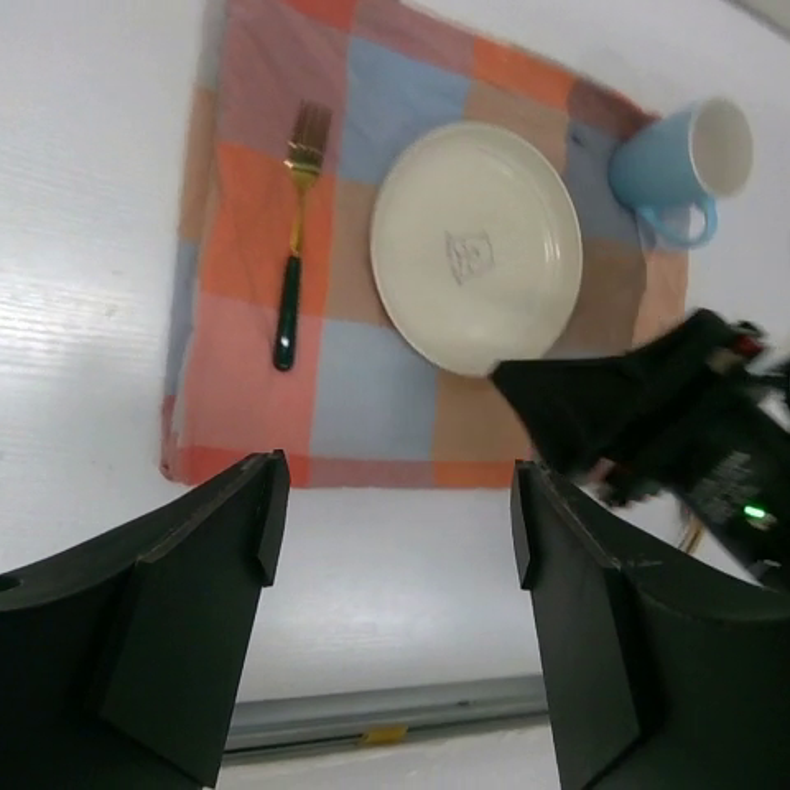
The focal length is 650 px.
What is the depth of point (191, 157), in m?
0.430
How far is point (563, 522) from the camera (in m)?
0.103
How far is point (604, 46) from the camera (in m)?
0.583
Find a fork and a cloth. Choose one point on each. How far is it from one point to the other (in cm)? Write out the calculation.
Fork: at (306, 152), depth ≈ 46.0 cm
Cloth: at (361, 415), depth ≈ 50.2 cm
Gap across the image ≈ 19.2 cm
Depth gap = 50.2 - 46.0 = 4.2 cm
Straight-line distance = √(gap across the image² + depth gap²) = √(19.2² + 4.2²) = 19.7 cm
